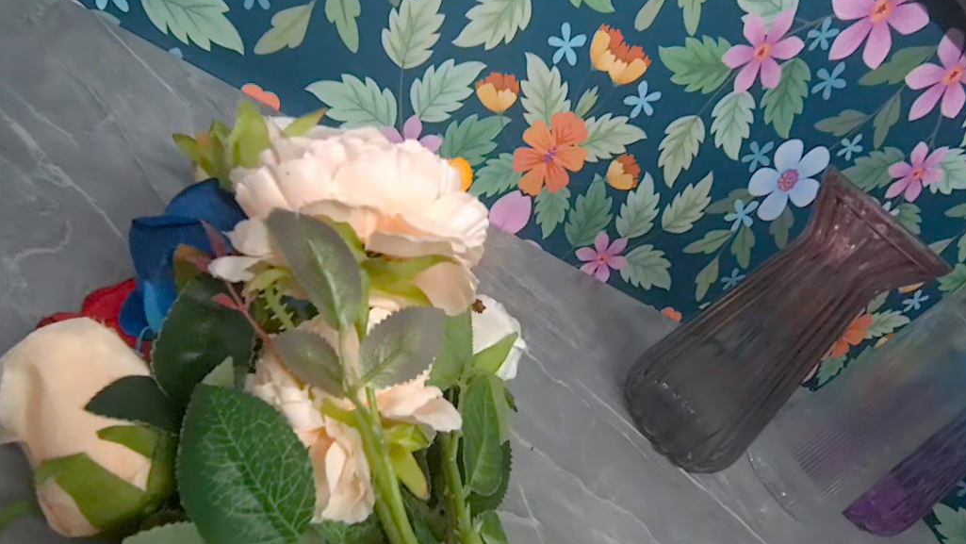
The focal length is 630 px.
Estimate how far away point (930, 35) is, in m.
0.60
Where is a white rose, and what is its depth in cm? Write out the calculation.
Location: (364, 180)
Endpoints: (235, 194), (485, 233)
Span in the image = √((485 − 235)² + (233 − 194)²) = 253 px
Physical span ≈ 7.1 cm
Distance from the camera = focal length × physical span ÷ span in the image = 630 × 7.1 ÷ 253 = 17.7 cm
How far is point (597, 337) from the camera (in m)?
0.56
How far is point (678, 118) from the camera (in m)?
0.61
